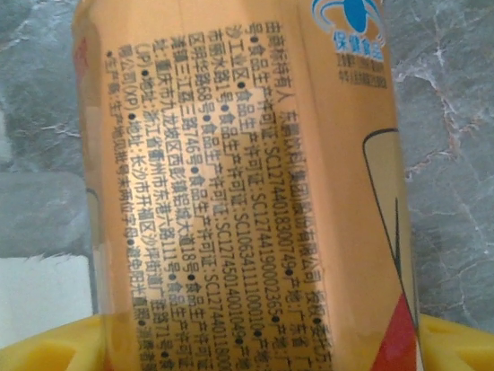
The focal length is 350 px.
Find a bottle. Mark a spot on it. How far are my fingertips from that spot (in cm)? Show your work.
Where the fingertips would meet: pixel (273, 325), depth ≈ 9.3 cm
Bottle: pixel (252, 234), depth ≈ 5.9 cm
Ahead = object depth − fingertip depth = 5.9 − 9.3 = -3.4 cm
Right of the fingertips ≈ -0.4 cm
Down from the fingertips ≈ -2.8 cm
Total distance = √(ahead² + right² + down²) = √((-3.4)² + (-0.4)² + (-2.8)²) = 4.4 cm
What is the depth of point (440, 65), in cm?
10.3
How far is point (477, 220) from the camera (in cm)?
10.5
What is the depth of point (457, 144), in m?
0.10
